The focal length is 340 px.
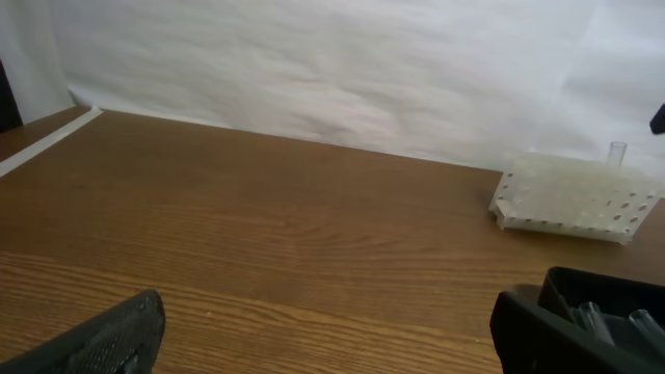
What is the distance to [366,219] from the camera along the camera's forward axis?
0.440m

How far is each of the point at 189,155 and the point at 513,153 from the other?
0.556 meters

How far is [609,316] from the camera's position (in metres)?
0.330

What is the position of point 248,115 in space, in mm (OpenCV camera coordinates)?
(-143, -136, 633)

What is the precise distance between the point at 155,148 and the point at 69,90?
0.949ft

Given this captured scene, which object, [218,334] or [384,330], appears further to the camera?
[384,330]

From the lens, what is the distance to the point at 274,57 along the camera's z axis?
0.576 meters

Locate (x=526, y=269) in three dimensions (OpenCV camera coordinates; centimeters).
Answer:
(23.3, 9.5, 38.7)

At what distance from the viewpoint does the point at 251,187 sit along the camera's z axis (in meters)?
0.476

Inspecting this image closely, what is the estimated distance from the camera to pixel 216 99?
627mm

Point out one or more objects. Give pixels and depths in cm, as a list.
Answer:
- rack [575,197]: 42.8 cm
- plain white wall [311,62]: 57.2 cm

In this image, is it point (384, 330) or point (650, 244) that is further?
point (650, 244)

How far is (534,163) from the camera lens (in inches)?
17.00

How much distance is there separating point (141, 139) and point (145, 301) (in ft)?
1.817

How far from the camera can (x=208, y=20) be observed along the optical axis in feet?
1.847

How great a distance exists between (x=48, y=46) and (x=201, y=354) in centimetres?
67.0

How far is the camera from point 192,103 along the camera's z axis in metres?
0.638

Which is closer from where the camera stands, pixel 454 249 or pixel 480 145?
pixel 454 249
